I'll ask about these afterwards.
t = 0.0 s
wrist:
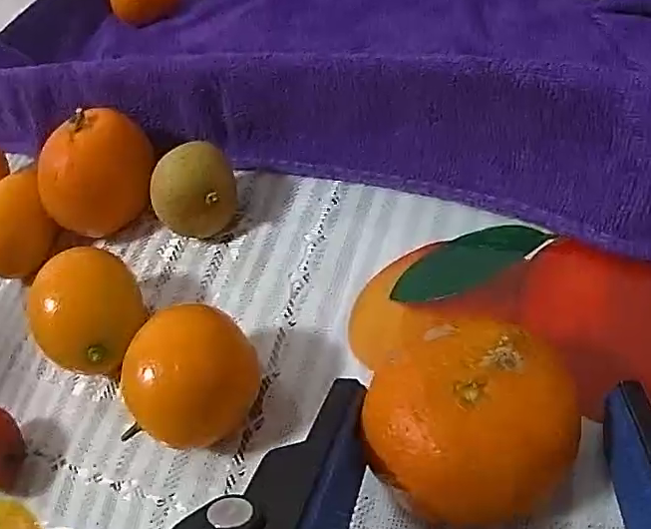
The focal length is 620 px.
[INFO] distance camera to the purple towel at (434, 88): 15.0 cm
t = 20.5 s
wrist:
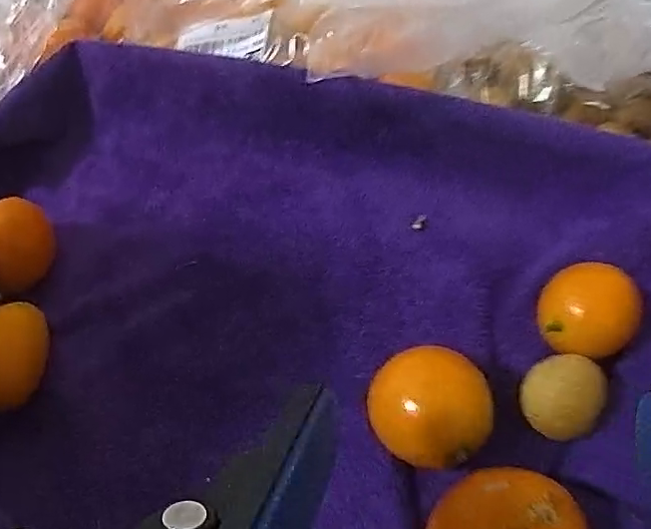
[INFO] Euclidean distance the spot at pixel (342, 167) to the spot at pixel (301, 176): 1.8 cm
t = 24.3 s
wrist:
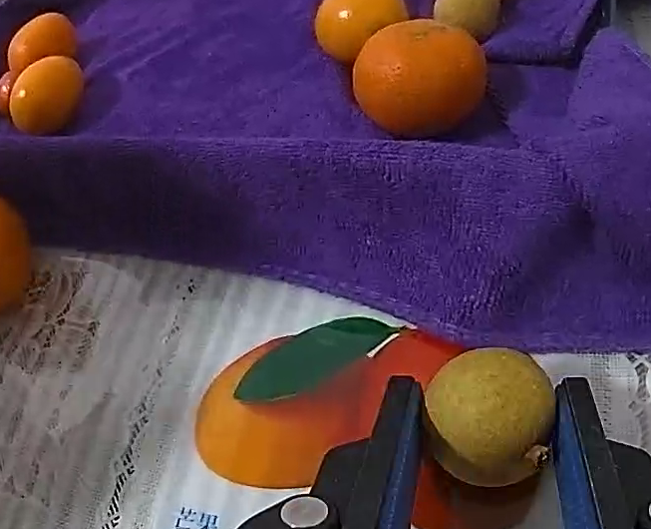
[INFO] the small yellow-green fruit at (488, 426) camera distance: 10.3 cm
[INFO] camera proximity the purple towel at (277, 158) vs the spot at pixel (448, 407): the spot at pixel (448, 407)
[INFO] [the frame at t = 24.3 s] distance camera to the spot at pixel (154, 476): 14.2 cm
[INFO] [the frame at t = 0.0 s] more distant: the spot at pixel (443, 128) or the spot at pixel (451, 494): the spot at pixel (443, 128)
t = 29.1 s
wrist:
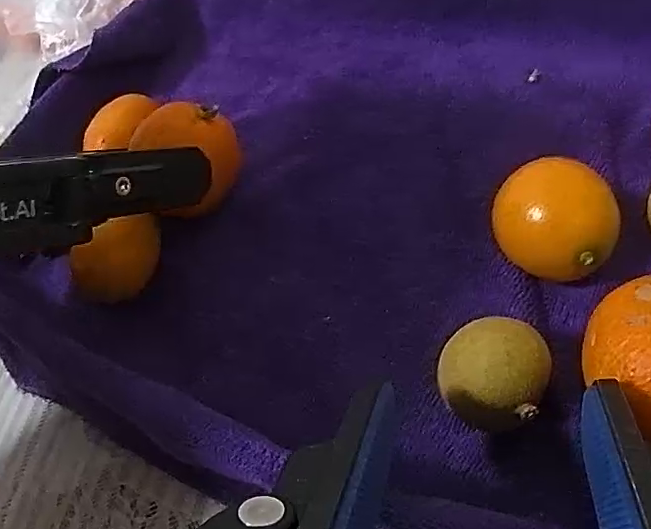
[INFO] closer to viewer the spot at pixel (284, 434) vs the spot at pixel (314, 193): the spot at pixel (284, 434)
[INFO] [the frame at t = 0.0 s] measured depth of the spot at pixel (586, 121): 13.2 cm
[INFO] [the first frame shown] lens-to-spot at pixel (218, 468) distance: 13.9 cm
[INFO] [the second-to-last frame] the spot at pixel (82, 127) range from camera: 24.7 cm
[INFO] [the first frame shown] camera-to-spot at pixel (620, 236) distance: 13.5 cm
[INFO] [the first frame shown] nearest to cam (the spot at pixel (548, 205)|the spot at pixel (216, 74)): the spot at pixel (548, 205)
